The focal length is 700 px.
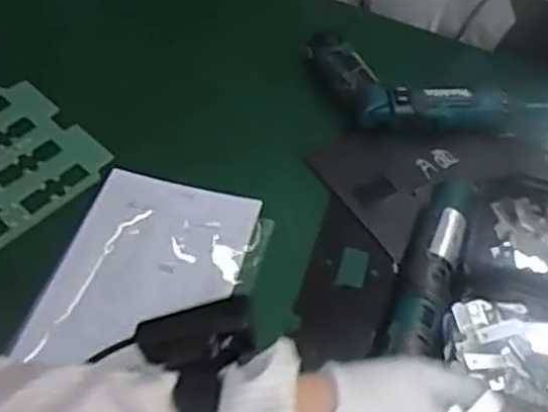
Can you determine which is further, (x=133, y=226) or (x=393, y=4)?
(x=393, y=4)

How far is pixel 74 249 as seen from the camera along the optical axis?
0.631 m

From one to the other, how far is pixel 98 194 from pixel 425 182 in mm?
315

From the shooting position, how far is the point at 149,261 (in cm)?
63.1

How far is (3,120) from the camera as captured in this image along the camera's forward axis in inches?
28.04

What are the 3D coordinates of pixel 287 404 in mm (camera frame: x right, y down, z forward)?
(8, 102, 380)

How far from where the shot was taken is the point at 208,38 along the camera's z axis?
1173mm

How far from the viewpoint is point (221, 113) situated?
128.6 centimetres

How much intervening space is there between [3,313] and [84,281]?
66 millimetres

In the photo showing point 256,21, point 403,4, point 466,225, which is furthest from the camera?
point 256,21

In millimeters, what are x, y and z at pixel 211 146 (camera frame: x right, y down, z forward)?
(-118, -118, 1333)

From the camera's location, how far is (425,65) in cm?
87.0

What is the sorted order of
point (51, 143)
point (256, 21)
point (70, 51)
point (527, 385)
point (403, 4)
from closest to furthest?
point (527, 385)
point (51, 143)
point (403, 4)
point (256, 21)
point (70, 51)

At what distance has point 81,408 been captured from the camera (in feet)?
1.311

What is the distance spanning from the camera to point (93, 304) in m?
0.611

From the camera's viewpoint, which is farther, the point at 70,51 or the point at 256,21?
the point at 70,51

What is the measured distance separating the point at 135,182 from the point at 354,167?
0.212 m

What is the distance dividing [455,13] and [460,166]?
27.0cm

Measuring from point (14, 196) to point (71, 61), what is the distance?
65.1 centimetres

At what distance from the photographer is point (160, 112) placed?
1310mm

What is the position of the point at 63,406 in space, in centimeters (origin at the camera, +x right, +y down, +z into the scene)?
(-11.3, 10.6, 40.0)

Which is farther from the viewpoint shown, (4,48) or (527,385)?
(4,48)

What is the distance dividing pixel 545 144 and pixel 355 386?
0.430m
